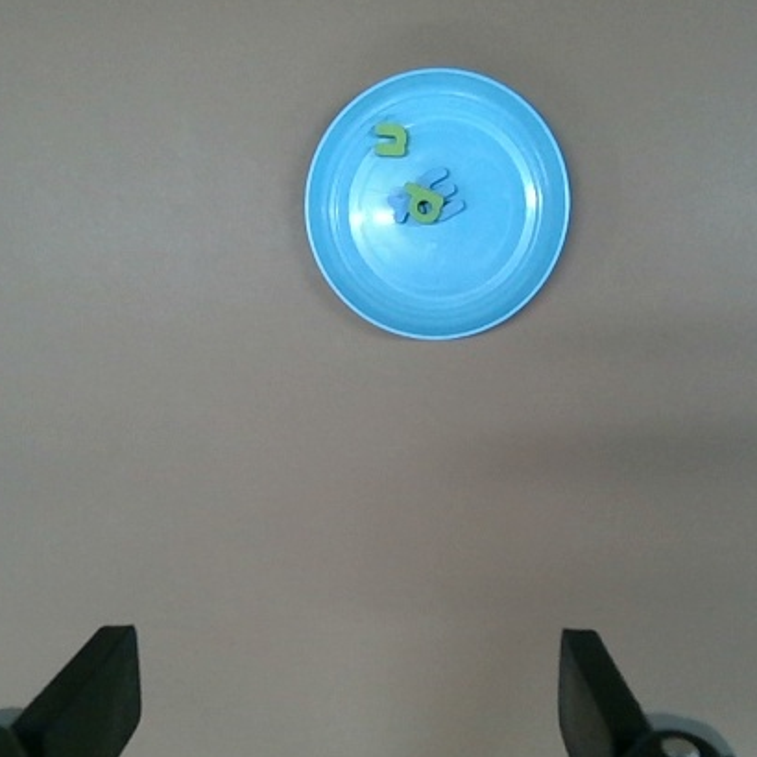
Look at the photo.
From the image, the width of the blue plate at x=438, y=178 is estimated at 20 centimeters.
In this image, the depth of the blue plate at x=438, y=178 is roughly 55 centimeters.
